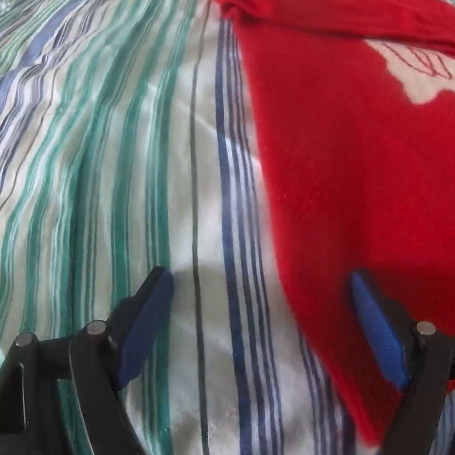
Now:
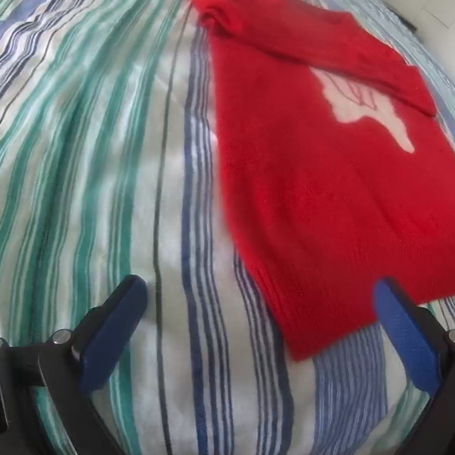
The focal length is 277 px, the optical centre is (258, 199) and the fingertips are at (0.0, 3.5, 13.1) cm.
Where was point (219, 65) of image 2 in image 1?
[252, 60]
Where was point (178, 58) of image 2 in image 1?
[200, 65]
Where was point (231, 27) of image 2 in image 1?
[259, 12]
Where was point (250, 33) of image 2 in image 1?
[283, 14]
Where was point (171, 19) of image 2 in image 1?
[188, 20]
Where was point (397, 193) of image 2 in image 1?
out of view
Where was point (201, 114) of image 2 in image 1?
[237, 132]
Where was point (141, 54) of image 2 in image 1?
[155, 71]
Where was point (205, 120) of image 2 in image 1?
[244, 139]
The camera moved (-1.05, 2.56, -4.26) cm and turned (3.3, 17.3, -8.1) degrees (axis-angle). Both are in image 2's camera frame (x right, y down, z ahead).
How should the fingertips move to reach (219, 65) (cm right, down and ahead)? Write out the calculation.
In image 1: (252, 60)
Lens distortion: too large to triangulate
Depth ≈ 20.9 cm
Right of the camera ≈ -3.2 cm
Down from the camera ≈ -11.1 cm
Offset = (right, down, depth) − fingertips = (-3.2, -11.1, 20.9) − (0.0, 3.5, 13.1) = (-3.2, -14.6, 7.8) cm
If I closed now, would that point be between the fingertips? no
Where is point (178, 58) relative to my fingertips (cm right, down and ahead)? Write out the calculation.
In image 1: (200, 65)
Lens distortion: too large to triangulate
Depth ≈ 20.1 cm
Right of the camera ≈ -6.6 cm
Down from the camera ≈ -11.7 cm
Offset = (right, down, depth) − fingertips = (-6.6, -11.7, 20.1) − (0.0, 3.5, 13.1) = (-6.6, -15.2, 7.0) cm
If I closed now, would that point be between the fingertips? no
